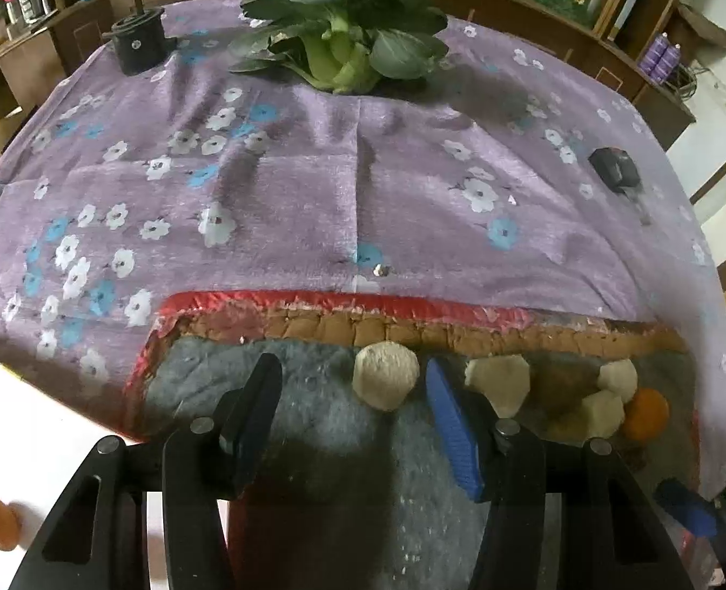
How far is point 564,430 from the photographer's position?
132 millimetres

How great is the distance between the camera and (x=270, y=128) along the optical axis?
0.209 metres

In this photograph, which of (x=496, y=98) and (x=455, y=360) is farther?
(x=496, y=98)

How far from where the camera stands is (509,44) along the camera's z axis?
1.148ft

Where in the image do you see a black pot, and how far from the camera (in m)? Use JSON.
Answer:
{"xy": [137, 42], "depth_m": 0.203}

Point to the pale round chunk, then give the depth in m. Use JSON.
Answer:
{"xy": [385, 375], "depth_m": 0.138}

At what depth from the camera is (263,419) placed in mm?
93

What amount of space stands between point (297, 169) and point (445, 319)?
12.7 cm

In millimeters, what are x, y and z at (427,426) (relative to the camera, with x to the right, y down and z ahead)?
(30, 60, 142)

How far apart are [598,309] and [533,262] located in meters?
0.059

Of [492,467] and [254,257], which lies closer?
[492,467]

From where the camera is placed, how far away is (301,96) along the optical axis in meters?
0.226

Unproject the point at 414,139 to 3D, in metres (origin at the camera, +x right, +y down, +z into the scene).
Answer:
(0.037, -0.110, 0.217)

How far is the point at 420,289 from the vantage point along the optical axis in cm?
16.7

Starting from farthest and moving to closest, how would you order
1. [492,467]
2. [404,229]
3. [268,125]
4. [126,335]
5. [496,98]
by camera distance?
[496,98]
[268,125]
[404,229]
[126,335]
[492,467]

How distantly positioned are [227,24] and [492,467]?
0.471 metres

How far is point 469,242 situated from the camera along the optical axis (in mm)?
189

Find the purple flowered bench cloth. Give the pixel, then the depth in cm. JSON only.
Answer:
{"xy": [303, 190], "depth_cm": 19.0}

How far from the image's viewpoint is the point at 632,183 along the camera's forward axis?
235 mm

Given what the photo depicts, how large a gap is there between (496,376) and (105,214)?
246mm
